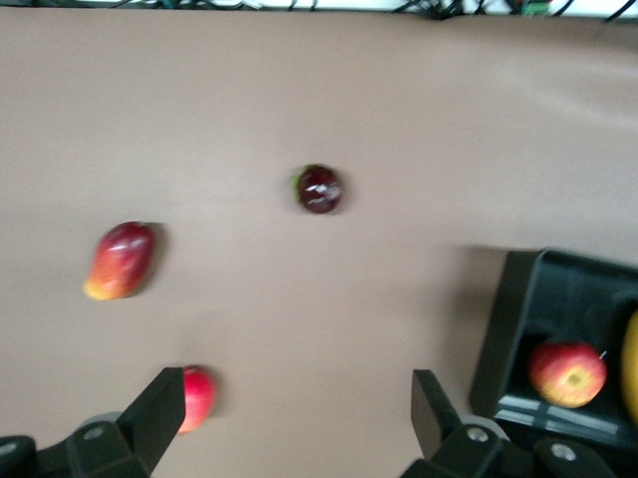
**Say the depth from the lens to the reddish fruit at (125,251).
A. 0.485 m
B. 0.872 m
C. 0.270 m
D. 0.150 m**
A

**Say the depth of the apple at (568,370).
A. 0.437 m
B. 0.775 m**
A

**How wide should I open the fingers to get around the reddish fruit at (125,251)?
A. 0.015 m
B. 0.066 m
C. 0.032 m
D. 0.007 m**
B

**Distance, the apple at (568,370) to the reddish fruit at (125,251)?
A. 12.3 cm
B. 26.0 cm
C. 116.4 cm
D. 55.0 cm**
D

